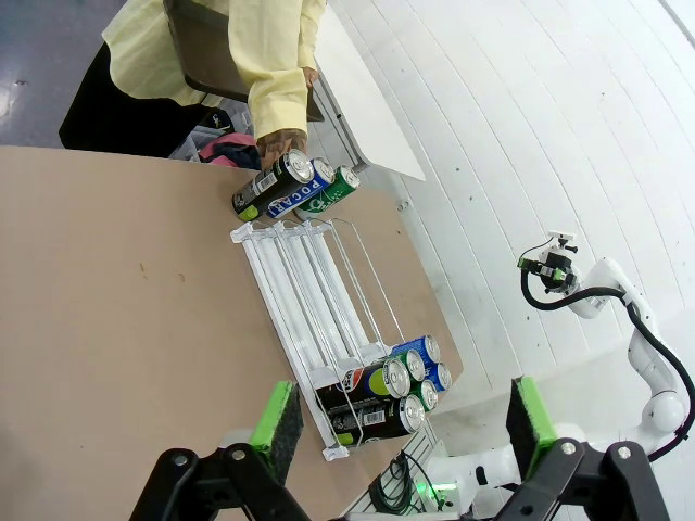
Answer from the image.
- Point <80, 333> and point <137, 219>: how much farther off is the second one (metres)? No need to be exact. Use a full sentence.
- Relative to the camera, point <137, 219> is deeper than point <80, 333> by 0.11 meters.
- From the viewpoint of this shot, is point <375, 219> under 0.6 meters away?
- no
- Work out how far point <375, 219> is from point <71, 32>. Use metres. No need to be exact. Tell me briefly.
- Straight-line distance, point <375, 219> to point <71, 32>: 1.81 meters.
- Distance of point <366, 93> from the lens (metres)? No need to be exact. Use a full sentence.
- Point <366, 93> sits 1.50 meters from the camera.
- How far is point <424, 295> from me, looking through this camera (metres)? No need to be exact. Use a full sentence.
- The z-distance from the camera to point <424, 295> is 1.08 meters.
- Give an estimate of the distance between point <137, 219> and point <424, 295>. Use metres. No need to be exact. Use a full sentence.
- A string stretched from point <137, 219> to point <424, 295> would measure 0.81 meters.
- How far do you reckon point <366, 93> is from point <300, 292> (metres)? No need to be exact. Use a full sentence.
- A straight line from point <366, 93> to point <300, 292> would be 1.14 meters long.
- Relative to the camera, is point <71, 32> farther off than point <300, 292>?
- yes
